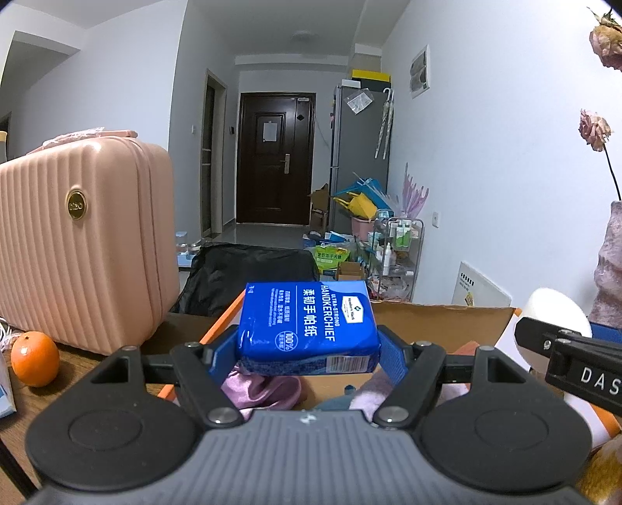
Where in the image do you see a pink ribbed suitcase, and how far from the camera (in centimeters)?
(78, 241), 20.7 centimeters

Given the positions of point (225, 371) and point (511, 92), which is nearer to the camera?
point (225, 371)

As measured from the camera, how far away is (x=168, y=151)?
219.9 cm

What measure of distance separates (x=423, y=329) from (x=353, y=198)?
7.328 feet

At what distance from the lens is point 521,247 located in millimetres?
819

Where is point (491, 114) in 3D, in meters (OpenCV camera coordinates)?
(0.774, -0.616, 0.947)

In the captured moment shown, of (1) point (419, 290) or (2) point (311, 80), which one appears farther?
(2) point (311, 80)

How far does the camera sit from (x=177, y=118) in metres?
2.22

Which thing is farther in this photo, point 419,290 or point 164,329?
point 419,290

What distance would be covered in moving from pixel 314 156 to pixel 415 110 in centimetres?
262.1

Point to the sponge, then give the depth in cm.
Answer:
(556,306), 13.4 cm

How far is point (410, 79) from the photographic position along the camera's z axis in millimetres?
1909

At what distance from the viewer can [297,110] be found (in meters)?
4.11

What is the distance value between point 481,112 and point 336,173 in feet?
5.72

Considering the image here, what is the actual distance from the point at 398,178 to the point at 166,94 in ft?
7.12

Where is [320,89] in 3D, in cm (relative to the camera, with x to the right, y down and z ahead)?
(16.3, -263.4, 396.6)

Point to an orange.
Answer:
(35, 357)

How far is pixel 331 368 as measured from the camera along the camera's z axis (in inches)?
5.35

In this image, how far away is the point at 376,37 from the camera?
2521mm

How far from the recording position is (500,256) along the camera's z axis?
37.40 inches

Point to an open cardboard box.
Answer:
[435, 322]
